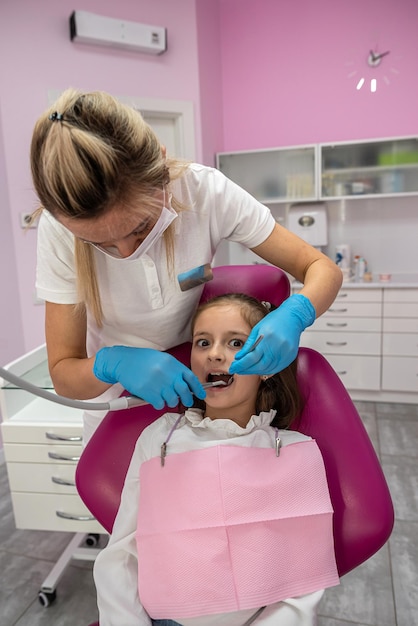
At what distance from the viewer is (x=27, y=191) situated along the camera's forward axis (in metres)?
2.66

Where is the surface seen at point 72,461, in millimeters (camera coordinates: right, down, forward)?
(-462, 503, 1589)

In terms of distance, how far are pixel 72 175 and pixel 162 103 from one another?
8.43ft

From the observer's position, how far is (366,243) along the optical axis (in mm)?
3543

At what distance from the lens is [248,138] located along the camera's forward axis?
11.9ft

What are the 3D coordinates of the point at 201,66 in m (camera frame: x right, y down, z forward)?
(-0.05, -1.64, 3.12)

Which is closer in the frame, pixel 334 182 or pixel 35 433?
pixel 35 433

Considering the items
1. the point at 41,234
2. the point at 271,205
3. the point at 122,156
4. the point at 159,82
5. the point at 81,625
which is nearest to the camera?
the point at 122,156

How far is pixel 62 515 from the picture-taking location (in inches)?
64.3

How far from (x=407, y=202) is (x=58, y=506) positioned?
9.89 feet

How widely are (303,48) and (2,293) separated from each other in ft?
8.78

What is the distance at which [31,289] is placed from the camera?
2746 mm

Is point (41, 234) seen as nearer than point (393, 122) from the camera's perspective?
Yes

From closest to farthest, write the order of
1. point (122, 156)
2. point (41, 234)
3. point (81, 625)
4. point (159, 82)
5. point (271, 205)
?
point (122, 156) < point (41, 234) < point (81, 625) < point (159, 82) < point (271, 205)

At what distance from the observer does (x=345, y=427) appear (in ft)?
3.37

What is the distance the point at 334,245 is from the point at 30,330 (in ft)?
7.46

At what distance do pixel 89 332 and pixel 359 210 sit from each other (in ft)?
9.33

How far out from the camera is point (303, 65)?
3396 millimetres

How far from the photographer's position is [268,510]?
95 centimetres

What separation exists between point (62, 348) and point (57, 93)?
7.32 feet

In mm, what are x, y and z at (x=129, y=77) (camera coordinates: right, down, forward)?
(-492, -1456, 2900)

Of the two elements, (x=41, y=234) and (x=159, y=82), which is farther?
(x=159, y=82)

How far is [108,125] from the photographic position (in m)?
0.74
